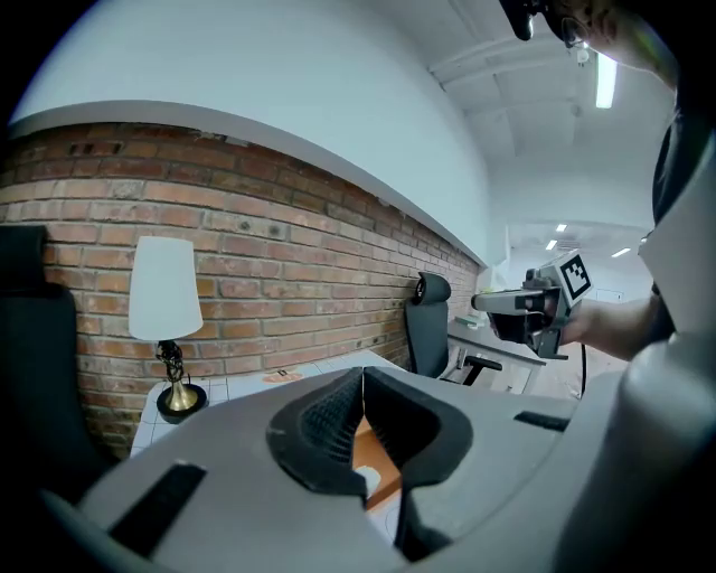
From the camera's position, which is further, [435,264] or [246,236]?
[435,264]

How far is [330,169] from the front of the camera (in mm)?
484

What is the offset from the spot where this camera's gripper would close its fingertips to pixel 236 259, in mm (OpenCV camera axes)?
(-350, -126, 297)

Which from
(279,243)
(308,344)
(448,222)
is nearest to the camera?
(279,243)

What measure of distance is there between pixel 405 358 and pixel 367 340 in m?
0.432

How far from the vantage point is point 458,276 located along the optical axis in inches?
60.91

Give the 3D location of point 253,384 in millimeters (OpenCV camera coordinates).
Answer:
(-316, 297, 412)

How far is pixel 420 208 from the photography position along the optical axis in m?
0.714

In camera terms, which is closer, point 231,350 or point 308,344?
point 231,350

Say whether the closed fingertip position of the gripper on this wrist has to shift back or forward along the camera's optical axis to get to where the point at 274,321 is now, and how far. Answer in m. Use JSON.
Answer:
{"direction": "forward", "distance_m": 0.387}

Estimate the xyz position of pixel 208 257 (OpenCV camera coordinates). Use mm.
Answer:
(-400, -72, 358)

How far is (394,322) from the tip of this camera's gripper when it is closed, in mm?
833

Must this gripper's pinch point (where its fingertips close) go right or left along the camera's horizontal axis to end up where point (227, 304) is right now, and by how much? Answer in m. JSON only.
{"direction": "left", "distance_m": 0.378}

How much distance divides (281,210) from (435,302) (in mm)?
920

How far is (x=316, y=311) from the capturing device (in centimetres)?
59.1

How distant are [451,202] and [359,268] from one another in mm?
792

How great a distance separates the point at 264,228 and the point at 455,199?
3.857 feet

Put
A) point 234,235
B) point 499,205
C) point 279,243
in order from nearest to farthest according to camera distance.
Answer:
point 234,235 < point 279,243 < point 499,205

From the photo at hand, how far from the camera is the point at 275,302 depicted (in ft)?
1.624

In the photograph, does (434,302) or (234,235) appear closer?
(234,235)

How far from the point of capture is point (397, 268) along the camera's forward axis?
0.873 metres

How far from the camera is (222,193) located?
0.351 metres

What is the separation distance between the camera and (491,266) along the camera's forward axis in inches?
80.64

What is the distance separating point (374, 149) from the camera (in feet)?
1.622

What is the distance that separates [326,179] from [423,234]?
2.313 feet

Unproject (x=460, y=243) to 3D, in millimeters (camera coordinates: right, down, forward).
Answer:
(778, -322, 1173)

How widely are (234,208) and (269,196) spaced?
108mm
